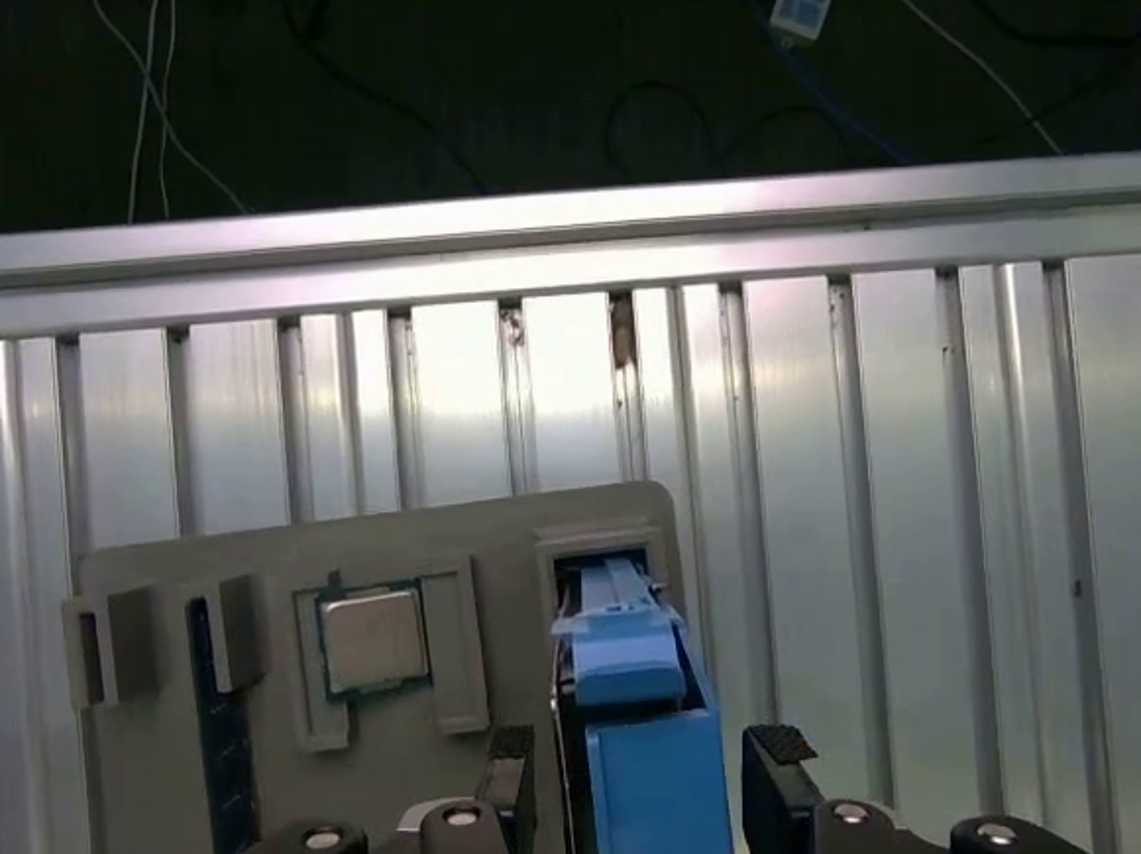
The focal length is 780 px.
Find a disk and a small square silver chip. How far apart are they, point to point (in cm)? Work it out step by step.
Disk: at (629, 654), depth ≈ 11.9 cm
Small square silver chip: at (376, 639), depth ≈ 26.0 cm
Difference in the image plane ≈ 8.3 cm
Depth difference = 26.0 − 11.9 = 14.1 cm
Distance = √(difference in the image plane² + depth difference²) = √(8.3² + 14.1²) = 16.4 cm
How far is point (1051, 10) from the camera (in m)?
1.15
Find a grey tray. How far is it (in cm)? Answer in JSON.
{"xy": [167, 587], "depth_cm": 26.7}
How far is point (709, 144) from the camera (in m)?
1.12
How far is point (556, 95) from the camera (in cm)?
111.9
